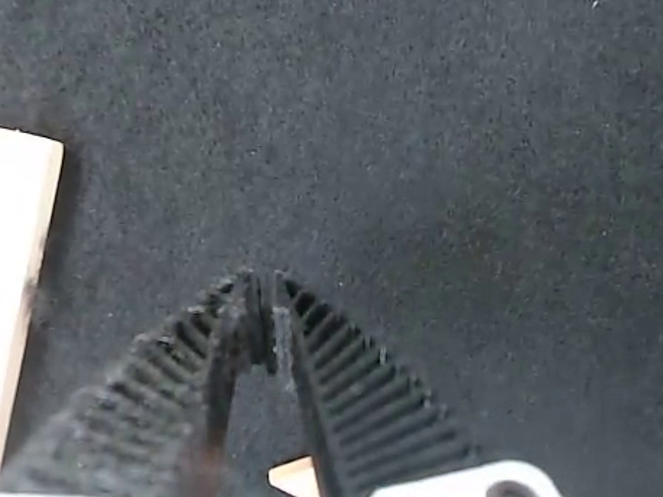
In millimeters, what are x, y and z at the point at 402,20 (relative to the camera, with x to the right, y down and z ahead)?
(18, -57, 161)

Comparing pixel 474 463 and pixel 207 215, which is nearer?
pixel 474 463

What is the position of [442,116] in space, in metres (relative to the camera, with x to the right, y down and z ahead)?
(0.028, -0.033, 0.163)

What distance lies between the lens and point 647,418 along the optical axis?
0.17m

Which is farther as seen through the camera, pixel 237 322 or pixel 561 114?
pixel 561 114

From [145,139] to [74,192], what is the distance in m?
0.02

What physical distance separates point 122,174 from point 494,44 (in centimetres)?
9.8

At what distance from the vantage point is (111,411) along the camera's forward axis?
3.65 inches

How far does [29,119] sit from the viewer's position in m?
0.15

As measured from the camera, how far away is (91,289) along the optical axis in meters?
0.16

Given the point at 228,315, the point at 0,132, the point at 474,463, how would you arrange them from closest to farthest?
the point at 474,463, the point at 228,315, the point at 0,132

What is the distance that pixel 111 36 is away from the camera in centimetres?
15.6

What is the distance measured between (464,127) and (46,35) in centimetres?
10.5

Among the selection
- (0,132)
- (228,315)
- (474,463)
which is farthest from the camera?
(0,132)

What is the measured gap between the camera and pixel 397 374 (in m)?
0.10

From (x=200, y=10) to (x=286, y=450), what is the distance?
0.11 meters

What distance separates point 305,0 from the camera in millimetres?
159

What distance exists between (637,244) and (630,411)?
0.04 metres

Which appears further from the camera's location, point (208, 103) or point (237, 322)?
point (208, 103)

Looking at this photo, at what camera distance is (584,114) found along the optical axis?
0.544 ft

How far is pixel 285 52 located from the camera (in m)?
0.16

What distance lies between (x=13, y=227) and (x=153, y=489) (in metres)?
0.10

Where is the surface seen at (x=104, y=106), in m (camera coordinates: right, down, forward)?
(-0.055, -0.034, 0.156)
